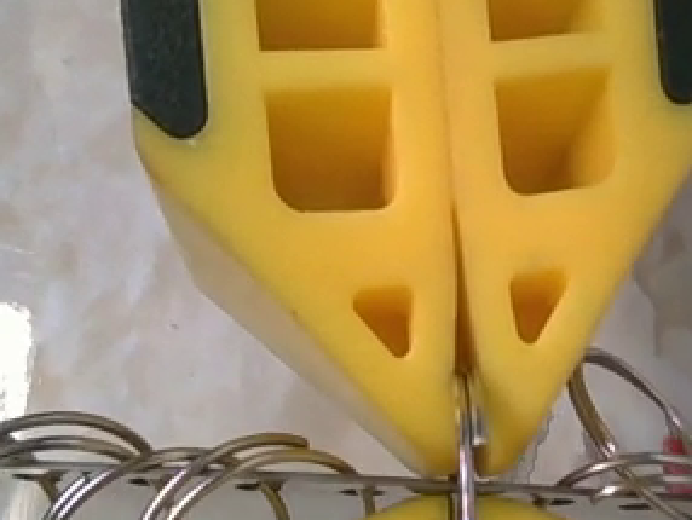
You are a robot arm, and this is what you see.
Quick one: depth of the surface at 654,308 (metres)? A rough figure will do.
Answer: 0.29m, roughly.
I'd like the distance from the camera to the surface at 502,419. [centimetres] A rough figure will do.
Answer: Close to 8cm.
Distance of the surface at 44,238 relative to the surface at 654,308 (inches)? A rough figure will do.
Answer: Around 7in, point to point.
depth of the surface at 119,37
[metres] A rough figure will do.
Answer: Depth: 0.34m.
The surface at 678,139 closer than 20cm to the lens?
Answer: yes
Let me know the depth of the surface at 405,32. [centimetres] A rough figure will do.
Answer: 8cm or so.
